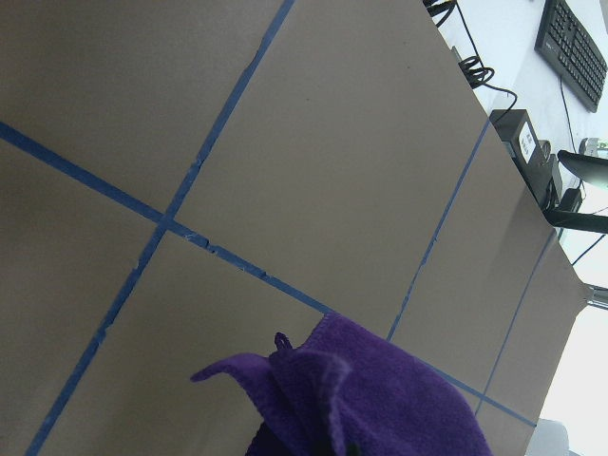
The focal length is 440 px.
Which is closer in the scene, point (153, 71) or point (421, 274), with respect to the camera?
point (153, 71)

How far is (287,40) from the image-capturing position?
1.448ft

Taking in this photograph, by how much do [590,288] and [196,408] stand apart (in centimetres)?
126.5

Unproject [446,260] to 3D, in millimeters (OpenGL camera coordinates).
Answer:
(229, -49, -716)

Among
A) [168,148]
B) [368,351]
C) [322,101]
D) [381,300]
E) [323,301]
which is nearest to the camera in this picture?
[368,351]

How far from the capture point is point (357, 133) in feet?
1.739

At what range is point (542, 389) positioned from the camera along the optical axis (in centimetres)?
116.5

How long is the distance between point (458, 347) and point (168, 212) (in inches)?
24.26

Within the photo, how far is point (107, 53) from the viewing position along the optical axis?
337 millimetres

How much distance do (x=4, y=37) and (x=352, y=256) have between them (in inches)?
16.20

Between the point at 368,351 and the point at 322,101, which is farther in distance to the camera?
the point at 322,101

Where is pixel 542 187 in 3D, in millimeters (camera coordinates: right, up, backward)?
(545, 98, -1009)

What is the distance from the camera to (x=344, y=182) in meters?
0.531

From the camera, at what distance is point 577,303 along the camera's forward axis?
1.218m

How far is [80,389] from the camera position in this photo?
368mm

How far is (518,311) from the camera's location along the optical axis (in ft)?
3.129

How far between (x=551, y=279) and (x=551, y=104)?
43.8 centimetres

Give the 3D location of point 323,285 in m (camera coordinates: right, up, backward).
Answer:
(0.023, -0.067, -0.540)

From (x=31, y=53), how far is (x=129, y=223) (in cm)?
14.1

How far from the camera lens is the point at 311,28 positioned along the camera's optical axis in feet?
1.501

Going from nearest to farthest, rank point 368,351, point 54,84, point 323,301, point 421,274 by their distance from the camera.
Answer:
point 368,351
point 54,84
point 323,301
point 421,274

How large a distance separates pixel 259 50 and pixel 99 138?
0.173 meters

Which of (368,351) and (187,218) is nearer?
(368,351)
